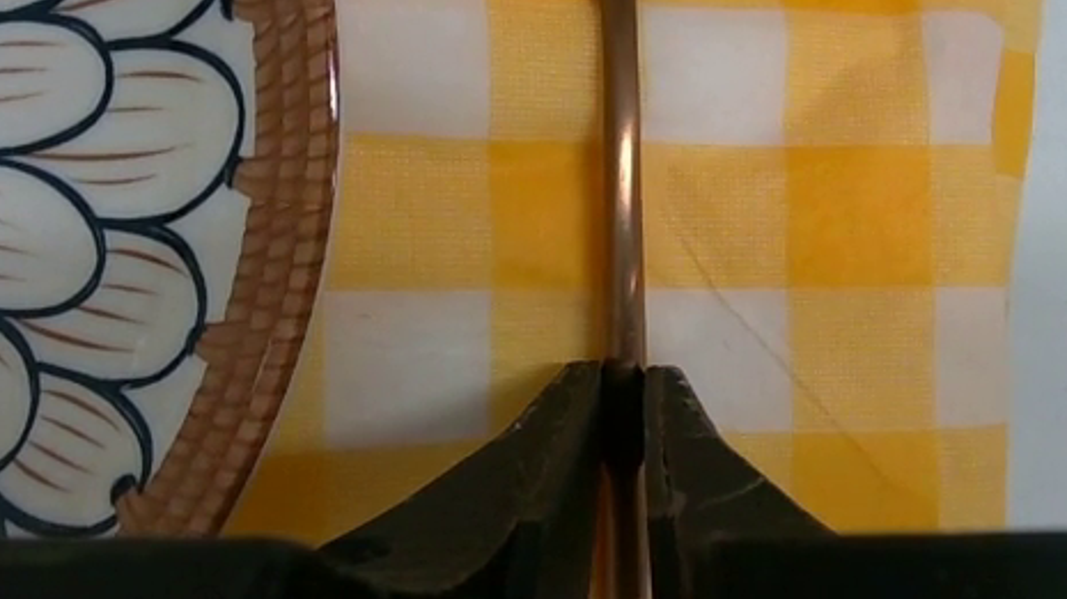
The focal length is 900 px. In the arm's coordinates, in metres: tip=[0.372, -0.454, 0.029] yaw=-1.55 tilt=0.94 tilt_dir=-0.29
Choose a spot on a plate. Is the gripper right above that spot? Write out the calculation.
Plate: pixel (138, 106)
Going straight down, the gripper lands at: (636, 383)
Gap right in the picture ~ -0.071 m
Gap up in the picture ~ 0.041 m
Picture right, in the arm's axes = (cos(yaw), sin(yaw)) = (cos(-1.55), sin(-1.55)) = (0.021, -1.000)
Picture up, in the arm's axes = (-sin(yaw), cos(yaw)) = (1.000, 0.021)
Move = gap right * picture right + gap up * picture up = -0.071 * (0.021, -1.000) + 0.041 * (1.000, 0.021) = (0.040, 0.072) m
Target = tip + move = (0.372, -0.454) + (0.040, 0.072) = (0.412, -0.382) m
Length of the move = sqrt(0.040**2 + 0.072**2) = 0.082 m
Lined up (within 0.02 m)? 0.082 >= 0.02, so no
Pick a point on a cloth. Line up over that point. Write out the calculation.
Cloth: pixel (840, 49)
Going straight down, the gripper lands at: (636, 383)
Gap right in the picture ~ 0.040 m
Gap up in the picture ~ 0.059 m
Picture right, in the arm's axes = (cos(yaw), sin(yaw)) = (cos(-1.55), sin(-1.55)) = (0.021, -1.000)
Picture up, in the arm's axes = (-sin(yaw), cos(yaw)) = (1.000, 0.021)
Move = gap right * picture right + gap up * picture up = 0.040 * (0.021, -1.000) + 0.059 * (1.000, 0.021) = (0.060, -0.039) m
Target = tip + move = (0.372, -0.454) + (0.060, -0.039) = (0.432, -0.493) m
Length of the move = sqrt(0.060**2 + (-0.039)**2) = 0.072 m
Lined up to begin with (within 0.02 m)? 0.072 >= 0.02, so no
